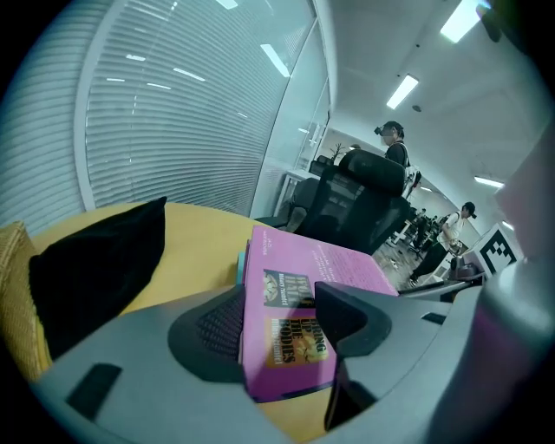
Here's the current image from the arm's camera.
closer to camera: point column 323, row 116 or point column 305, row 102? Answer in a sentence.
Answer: Between point column 323, row 116 and point column 305, row 102, the one more in the foreground is point column 305, row 102.
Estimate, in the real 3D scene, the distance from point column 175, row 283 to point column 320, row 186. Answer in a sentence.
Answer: In the real scene, point column 175, row 283 and point column 320, row 186 are separated by 76.9 cm, point to point.
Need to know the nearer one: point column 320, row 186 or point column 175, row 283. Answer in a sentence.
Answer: Between point column 320, row 186 and point column 175, row 283, the lens is nearest to point column 175, row 283.
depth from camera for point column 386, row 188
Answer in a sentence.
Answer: From the viewpoint of this photo, point column 386, row 188 is 52.4 cm away.
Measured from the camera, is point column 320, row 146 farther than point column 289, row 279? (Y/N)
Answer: Y
